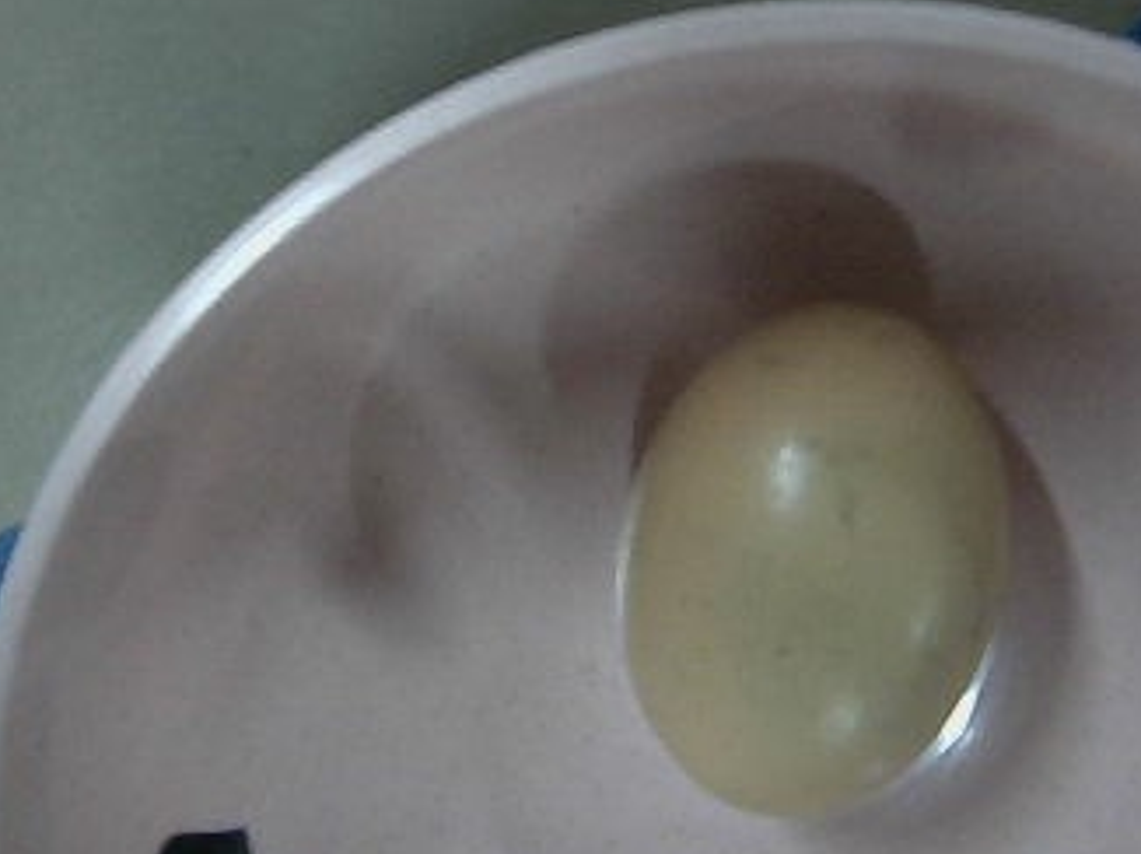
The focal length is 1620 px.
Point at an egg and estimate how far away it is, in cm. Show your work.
Pixel: (817, 544)
Opposite edges: (777, 812), (855, 307)
Span in the image = √((855 - 777)² + (812 - 307)²) = 511 px
Actual span ≈ 5.6 cm
Depth = focal length × actual span / span in the image = 1620 × 5.6 / 511 = 17.8 cm
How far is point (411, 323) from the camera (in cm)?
18.8
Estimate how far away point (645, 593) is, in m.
0.18
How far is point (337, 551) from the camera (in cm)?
19.3
